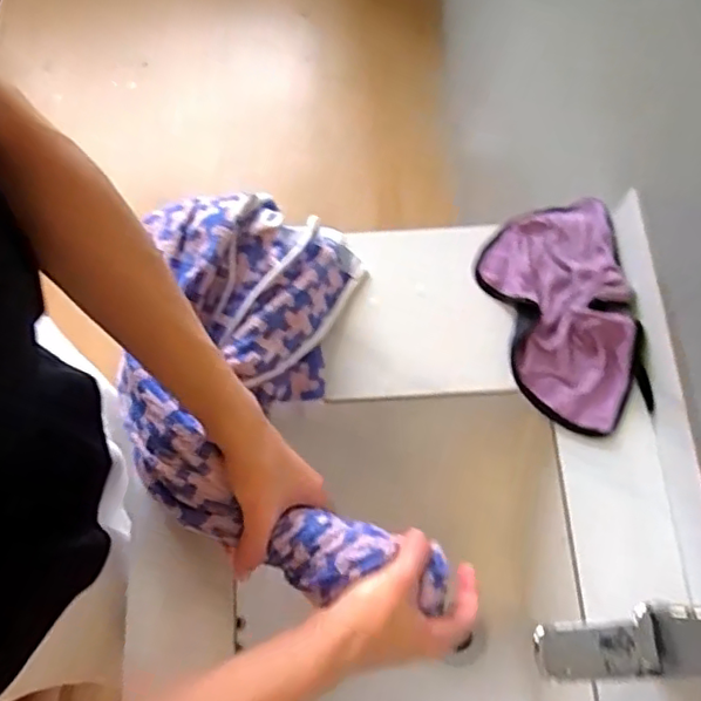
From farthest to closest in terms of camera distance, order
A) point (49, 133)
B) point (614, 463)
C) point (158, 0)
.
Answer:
point (158, 0) → point (614, 463) → point (49, 133)

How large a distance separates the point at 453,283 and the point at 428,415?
0.444 ft

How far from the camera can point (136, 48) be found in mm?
1789

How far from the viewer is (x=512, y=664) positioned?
640mm

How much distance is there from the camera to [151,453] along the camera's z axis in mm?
525

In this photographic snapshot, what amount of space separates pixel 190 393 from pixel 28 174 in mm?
181

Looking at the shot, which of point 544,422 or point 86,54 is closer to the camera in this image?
point 544,422

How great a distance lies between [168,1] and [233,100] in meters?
0.294

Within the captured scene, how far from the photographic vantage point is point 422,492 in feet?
2.203

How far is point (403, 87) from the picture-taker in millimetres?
1962

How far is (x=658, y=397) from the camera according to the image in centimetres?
61.6

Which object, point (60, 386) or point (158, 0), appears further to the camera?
point (158, 0)

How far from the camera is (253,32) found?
179.6cm

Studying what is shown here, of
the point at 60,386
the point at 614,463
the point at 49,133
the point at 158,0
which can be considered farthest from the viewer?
the point at 158,0

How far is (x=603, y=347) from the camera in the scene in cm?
62.9

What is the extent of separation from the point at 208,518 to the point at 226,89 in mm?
1579

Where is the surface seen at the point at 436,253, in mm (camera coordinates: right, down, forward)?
(88, -98, 677)

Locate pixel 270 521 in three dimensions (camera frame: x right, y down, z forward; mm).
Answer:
(-61, 129, 504)

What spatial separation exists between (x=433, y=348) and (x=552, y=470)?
0.161 metres

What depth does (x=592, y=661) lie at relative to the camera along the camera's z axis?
0.447 metres

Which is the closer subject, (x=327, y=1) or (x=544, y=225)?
(x=544, y=225)

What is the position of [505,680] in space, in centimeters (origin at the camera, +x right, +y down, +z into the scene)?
(14.8, 31.5, 63.6)

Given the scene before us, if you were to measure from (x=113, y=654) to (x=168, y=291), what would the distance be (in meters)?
0.371
